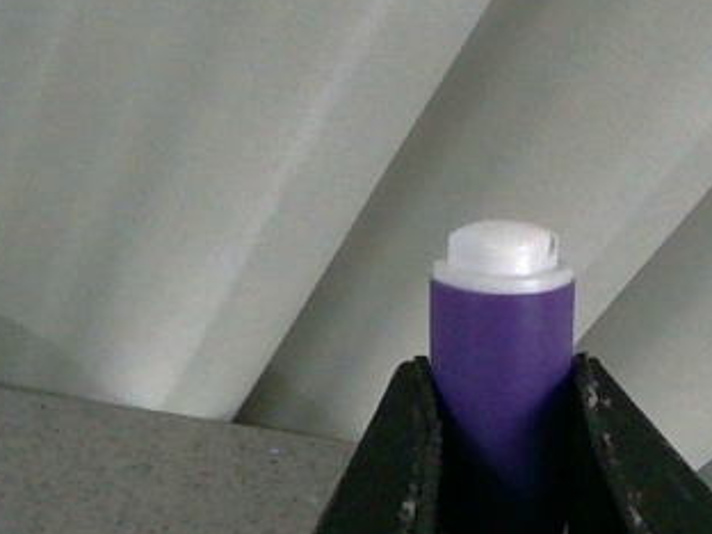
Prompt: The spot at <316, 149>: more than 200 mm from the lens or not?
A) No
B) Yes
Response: B

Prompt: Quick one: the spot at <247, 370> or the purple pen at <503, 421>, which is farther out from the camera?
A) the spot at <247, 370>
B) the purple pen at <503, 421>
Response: A

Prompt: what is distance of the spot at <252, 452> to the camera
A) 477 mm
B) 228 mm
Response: A

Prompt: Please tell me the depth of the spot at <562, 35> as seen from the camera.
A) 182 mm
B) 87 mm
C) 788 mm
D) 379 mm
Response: D

